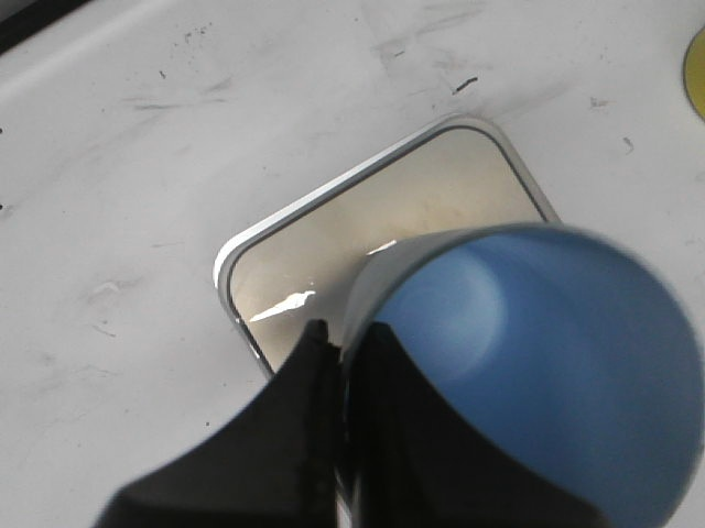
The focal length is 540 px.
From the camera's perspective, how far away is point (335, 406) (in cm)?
9.6

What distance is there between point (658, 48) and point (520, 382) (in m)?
0.204

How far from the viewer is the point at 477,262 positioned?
188 mm

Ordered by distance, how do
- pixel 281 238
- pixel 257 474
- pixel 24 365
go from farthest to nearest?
pixel 24 365 > pixel 281 238 > pixel 257 474

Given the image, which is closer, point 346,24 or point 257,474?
point 257,474

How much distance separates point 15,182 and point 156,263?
0.258 ft

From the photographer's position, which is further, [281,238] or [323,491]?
[281,238]

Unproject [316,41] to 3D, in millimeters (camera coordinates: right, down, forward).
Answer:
(-18, -100, 272)

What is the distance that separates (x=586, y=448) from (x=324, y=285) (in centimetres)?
11.5

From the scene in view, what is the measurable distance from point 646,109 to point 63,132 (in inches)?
11.41

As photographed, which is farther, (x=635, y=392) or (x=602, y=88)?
(x=602, y=88)

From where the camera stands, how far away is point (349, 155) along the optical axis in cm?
26.8

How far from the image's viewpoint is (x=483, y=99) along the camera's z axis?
273 millimetres

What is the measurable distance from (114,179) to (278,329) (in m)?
0.115

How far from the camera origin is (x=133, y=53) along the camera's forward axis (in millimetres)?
269

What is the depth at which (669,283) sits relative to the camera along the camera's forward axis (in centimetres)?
27.0

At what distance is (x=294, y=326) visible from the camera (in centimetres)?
22.5

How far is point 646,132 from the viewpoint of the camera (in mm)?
275

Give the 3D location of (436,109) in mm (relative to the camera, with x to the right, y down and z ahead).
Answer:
(42, -65, 271)

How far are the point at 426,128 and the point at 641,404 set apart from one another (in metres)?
0.149

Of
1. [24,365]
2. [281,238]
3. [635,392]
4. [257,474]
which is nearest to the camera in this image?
[257,474]

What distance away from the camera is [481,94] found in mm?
273

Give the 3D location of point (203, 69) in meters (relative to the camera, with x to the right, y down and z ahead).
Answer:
(-0.074, -0.084, 0.269)
